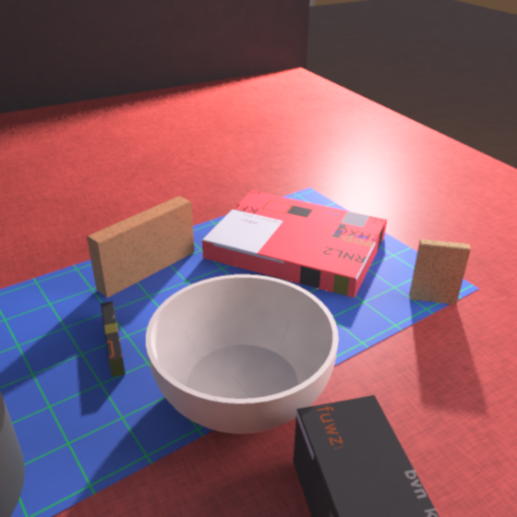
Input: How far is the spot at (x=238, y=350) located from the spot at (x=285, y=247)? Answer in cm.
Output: 11.8
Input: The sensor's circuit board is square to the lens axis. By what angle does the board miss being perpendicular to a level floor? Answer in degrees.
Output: 34
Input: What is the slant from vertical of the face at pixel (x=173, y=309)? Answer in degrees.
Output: 3
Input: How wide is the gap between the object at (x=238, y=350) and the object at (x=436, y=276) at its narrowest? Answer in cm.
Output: 10.5
